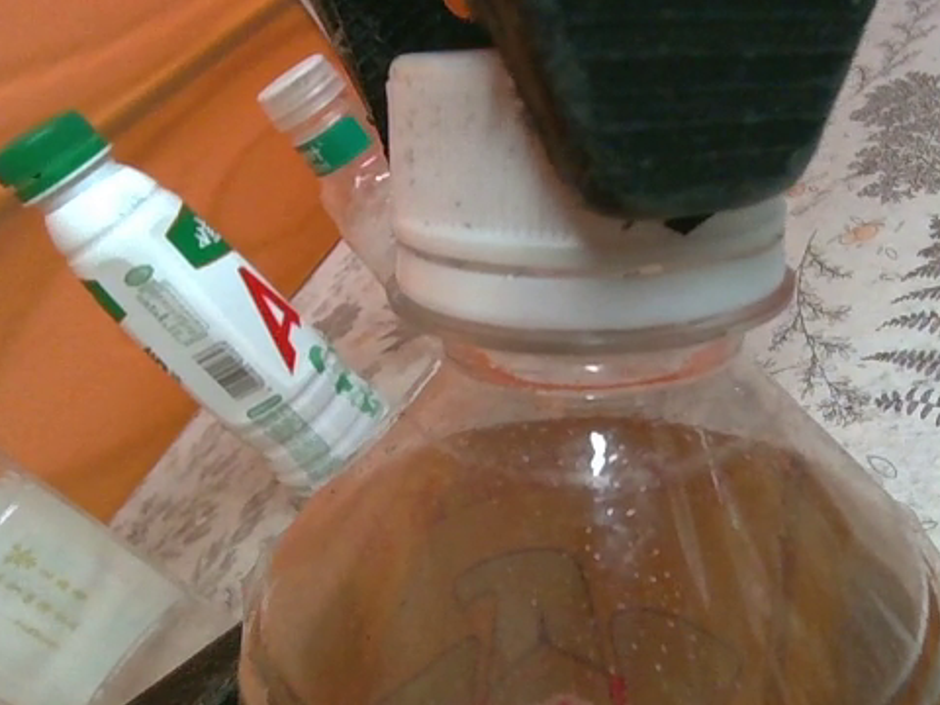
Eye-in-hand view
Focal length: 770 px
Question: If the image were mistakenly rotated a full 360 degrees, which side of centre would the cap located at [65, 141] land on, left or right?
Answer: left

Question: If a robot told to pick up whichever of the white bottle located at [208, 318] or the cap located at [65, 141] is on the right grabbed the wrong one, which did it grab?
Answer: the cap

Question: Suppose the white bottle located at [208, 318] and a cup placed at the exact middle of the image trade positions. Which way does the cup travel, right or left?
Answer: left

